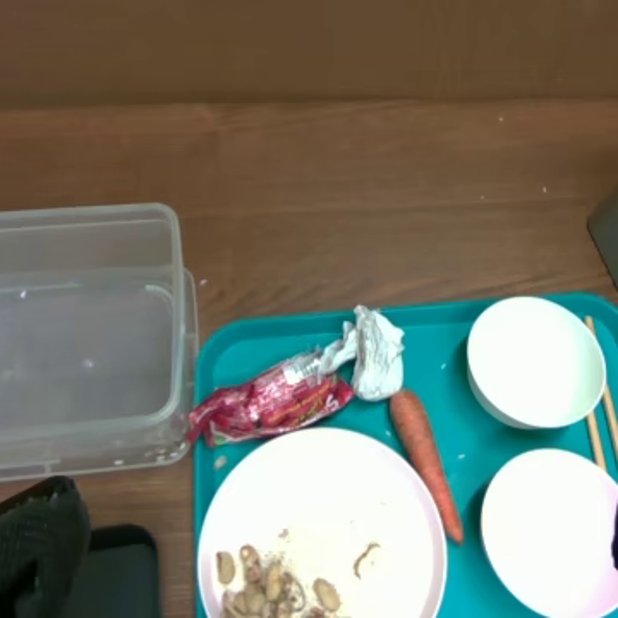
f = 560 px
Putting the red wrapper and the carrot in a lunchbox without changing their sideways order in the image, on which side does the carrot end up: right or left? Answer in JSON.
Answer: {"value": "right"}
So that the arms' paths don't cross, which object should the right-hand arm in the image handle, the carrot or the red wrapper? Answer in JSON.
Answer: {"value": "the carrot"}
